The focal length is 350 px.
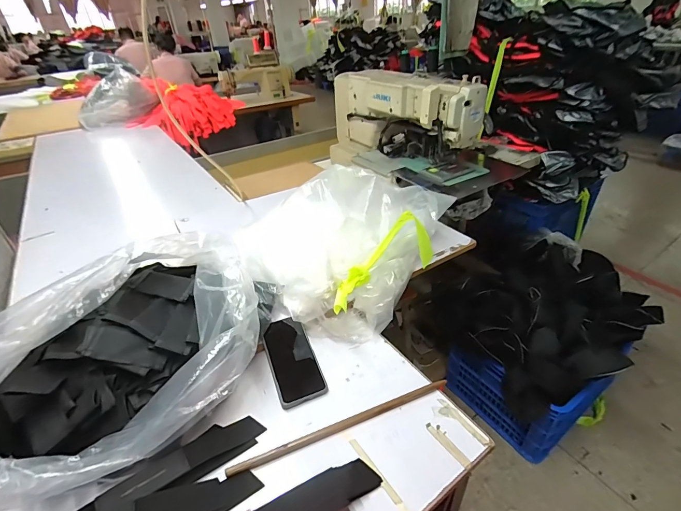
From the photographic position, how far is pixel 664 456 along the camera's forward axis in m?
1.136

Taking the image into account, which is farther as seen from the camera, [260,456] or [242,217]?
[242,217]

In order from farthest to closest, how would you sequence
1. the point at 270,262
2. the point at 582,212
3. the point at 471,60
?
the point at 582,212 > the point at 471,60 > the point at 270,262

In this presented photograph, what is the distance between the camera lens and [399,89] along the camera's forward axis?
3.398 feet

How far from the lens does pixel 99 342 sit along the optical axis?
1.691 ft

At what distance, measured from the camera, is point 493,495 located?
1079 mm

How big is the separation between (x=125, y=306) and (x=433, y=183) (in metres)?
0.815

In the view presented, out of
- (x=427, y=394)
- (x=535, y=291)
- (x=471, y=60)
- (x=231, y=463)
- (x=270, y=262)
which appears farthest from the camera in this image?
(x=471, y=60)

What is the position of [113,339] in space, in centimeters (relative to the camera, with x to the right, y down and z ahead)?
(-33.1, 12.2, 52.3)

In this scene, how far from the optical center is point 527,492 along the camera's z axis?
1080 mm

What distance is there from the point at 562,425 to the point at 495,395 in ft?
0.662

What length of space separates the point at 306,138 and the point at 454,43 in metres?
0.895

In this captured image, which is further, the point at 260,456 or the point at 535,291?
the point at 535,291

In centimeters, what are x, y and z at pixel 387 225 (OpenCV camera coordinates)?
(9.6, -6.1, 70.6)

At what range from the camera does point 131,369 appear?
19.98 inches

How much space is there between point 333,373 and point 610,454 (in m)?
1.150

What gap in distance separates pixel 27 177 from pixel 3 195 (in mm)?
182

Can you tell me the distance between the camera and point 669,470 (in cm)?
110.4

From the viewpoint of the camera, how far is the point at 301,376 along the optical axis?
682 millimetres

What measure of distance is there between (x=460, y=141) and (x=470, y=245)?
322 millimetres

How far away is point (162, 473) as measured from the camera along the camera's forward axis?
1.546 feet

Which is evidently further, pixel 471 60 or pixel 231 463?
pixel 471 60

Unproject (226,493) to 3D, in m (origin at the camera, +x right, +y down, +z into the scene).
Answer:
(-0.149, 0.309, 0.468)
